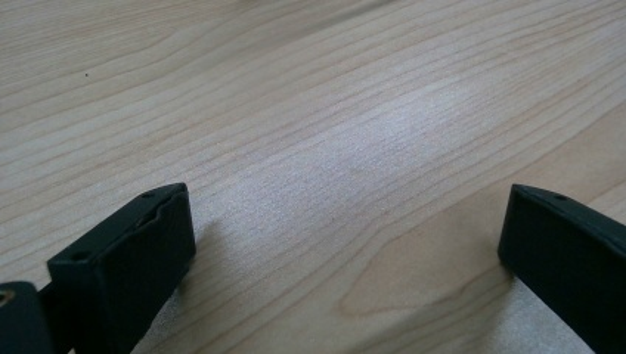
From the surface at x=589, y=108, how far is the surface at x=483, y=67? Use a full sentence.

A string stretched from the surface at x=589, y=108 to the surface at x=483, y=67 would measure 4.1cm.

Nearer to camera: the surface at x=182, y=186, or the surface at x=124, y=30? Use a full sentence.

Of the two, the surface at x=182, y=186 and the surface at x=124, y=30, the one nearest the camera is the surface at x=182, y=186.

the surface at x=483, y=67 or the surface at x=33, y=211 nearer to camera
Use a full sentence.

Looking at the surface at x=483, y=67 and the surface at x=33, y=211, the camera sits closer to the surface at x=33, y=211.

